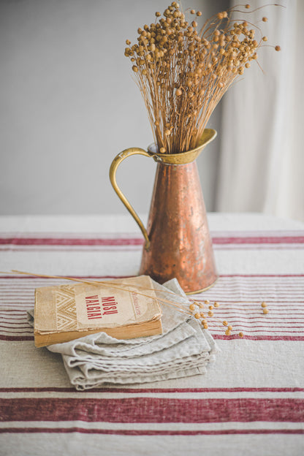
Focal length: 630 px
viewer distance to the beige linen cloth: 34.5 inches
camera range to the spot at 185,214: 39.3 inches
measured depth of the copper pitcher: 39.3 inches
